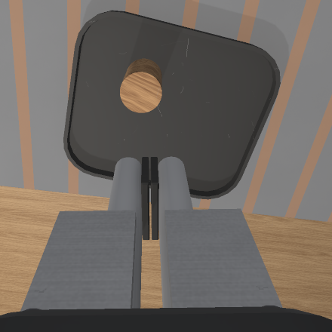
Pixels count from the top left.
### Current distance from fingertips to the tray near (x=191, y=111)? No need to be exact. Reply in plain English.
It measures 6 in.

### remaining end effector advance to the cylinder? No need to be exact. Reply in plain English.
The cylinder is 4 in ahead.

### Would the tool's pointing direction hit within 0.8 in of the cylinder?
yes

